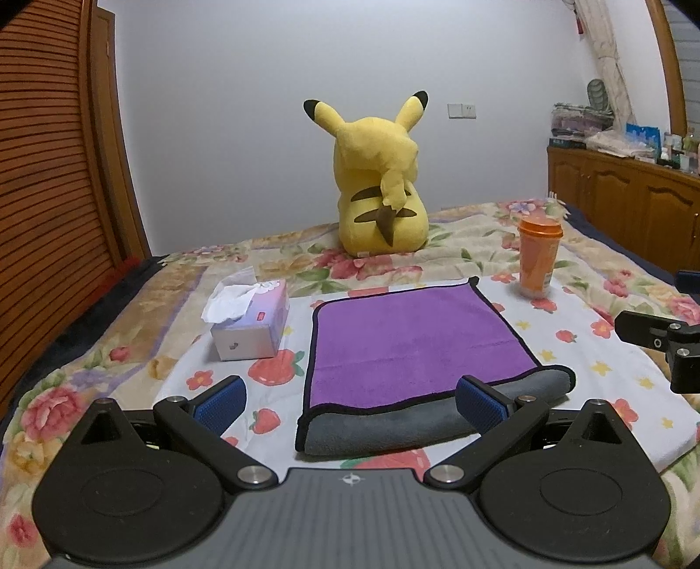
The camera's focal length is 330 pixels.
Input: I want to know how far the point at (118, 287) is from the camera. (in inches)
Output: 27.5 inches.
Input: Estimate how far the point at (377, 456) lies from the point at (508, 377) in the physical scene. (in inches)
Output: 7.4 inches.
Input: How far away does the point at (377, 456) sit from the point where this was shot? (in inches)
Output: 11.4 inches.
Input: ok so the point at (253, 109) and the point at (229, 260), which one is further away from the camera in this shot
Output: The point at (253, 109).
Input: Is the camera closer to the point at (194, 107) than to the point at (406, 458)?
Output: No.
